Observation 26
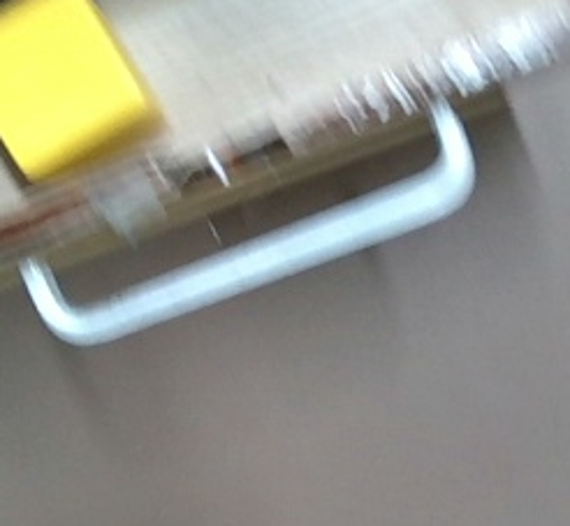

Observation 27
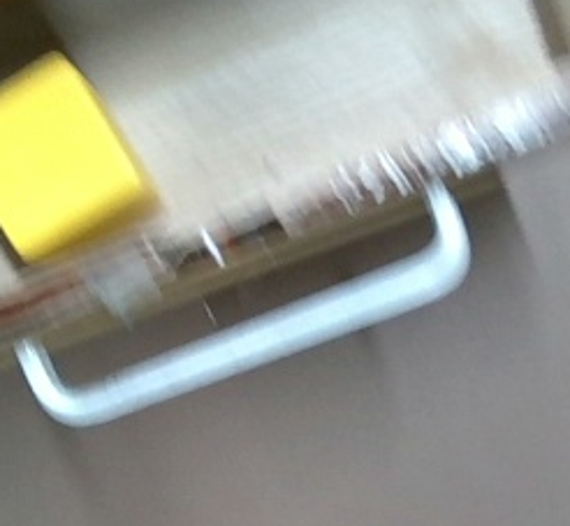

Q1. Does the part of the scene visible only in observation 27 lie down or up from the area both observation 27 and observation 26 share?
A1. Up

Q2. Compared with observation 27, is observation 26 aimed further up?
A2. No

